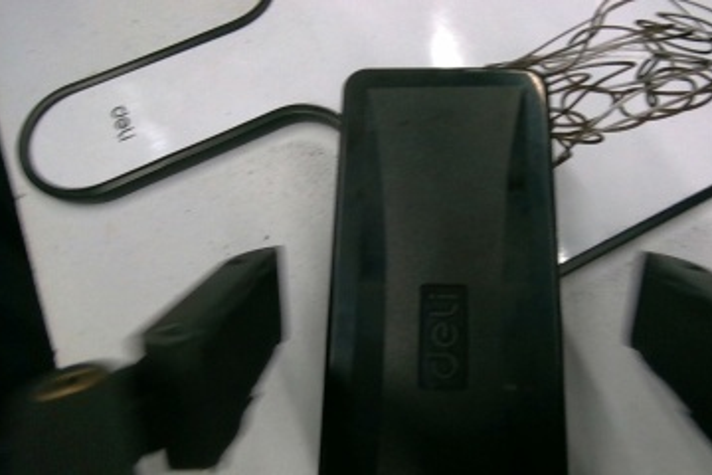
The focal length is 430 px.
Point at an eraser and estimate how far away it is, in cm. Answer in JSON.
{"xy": [444, 268], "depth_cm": 9.2}
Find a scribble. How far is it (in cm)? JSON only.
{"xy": [637, 70], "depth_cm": 14.2}
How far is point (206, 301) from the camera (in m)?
0.071
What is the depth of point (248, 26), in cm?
14.8
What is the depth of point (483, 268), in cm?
9.2
